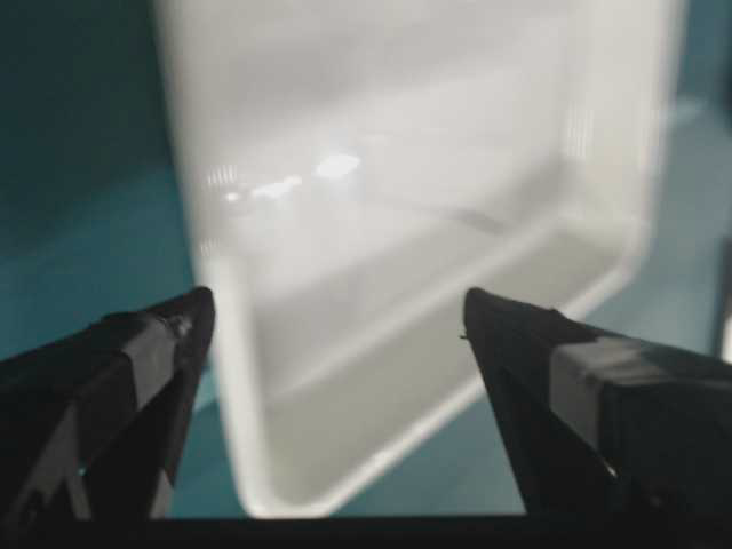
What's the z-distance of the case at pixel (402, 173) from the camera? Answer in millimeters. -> 283
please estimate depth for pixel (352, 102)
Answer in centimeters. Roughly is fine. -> 25
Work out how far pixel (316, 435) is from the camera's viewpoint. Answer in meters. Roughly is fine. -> 0.29
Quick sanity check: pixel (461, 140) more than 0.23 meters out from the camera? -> yes
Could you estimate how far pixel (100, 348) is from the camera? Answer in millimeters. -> 109
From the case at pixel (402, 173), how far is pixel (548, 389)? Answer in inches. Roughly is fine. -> 7
